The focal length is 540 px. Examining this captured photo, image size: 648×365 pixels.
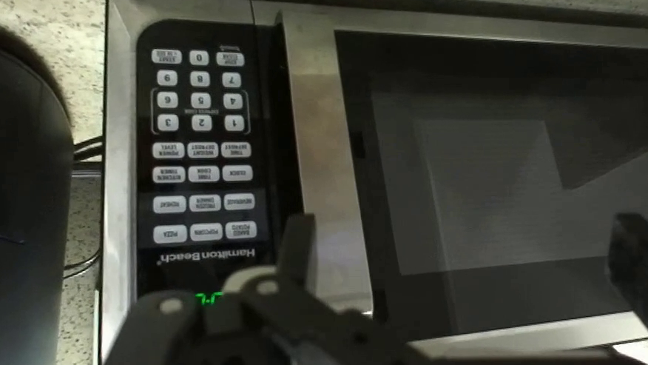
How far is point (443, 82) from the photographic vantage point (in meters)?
0.38

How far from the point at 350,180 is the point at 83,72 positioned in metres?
0.30

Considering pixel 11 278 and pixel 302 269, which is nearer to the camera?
pixel 302 269

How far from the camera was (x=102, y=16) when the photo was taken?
0.41 meters

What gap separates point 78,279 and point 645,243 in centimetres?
48.2

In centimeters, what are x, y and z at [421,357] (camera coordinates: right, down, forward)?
(1.6, 2.8, 8.6)

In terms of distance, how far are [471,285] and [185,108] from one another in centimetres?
20.3

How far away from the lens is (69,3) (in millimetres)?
399

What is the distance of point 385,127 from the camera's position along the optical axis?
0.35 meters

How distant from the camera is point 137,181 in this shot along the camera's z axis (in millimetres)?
309

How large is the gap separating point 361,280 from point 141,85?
175mm

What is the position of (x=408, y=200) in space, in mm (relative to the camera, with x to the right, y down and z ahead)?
(54, 11, 339)

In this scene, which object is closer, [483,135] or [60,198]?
[483,135]

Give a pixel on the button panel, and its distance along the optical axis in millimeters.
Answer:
[203,133], 327 millimeters

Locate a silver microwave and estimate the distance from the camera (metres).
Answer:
(119, 170), 0.311 metres

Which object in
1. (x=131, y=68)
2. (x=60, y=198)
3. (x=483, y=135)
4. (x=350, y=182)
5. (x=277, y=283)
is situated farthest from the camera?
(x=60, y=198)

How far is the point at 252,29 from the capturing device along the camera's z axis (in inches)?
14.18

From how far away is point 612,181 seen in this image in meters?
0.39

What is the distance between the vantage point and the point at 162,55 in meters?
0.34
